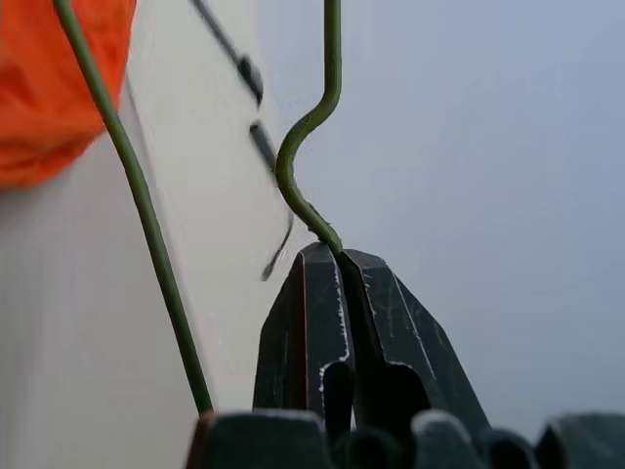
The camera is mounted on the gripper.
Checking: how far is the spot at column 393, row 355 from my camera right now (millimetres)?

About 60 millimetres

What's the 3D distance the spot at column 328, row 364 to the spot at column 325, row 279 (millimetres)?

About 19 millimetres

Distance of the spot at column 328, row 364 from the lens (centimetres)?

About 6 centimetres

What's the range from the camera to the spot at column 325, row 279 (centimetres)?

About 7 centimetres

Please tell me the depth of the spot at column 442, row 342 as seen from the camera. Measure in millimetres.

About 64 millimetres

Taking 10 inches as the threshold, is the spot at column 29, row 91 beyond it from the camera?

No

